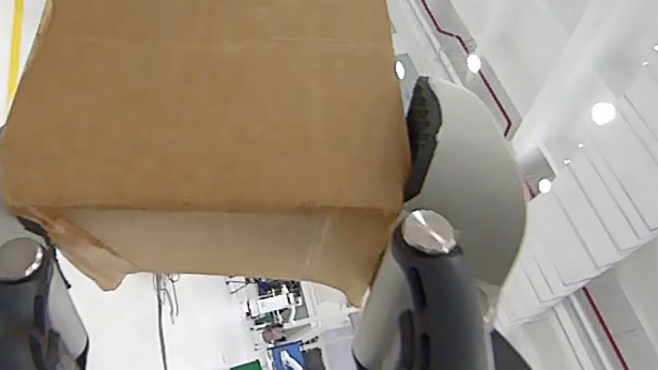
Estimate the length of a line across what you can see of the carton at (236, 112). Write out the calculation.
Physical size ≈ 8.0 cm
Opposite edges: (10, 112), (403, 112)
Apparent size = 403 - 10 = 393 px
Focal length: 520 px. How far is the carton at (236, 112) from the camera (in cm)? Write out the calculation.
Distance = focal length × physical size / apparent size = 520 × 8.0 / 393 = 10.6 cm
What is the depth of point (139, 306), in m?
3.886
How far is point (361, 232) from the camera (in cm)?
10.0
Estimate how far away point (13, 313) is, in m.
0.080
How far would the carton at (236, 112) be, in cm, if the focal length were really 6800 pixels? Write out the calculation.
Distance = focal length × physical size / apparent size = 6800 × 8.0 / 393 = 138.4 cm
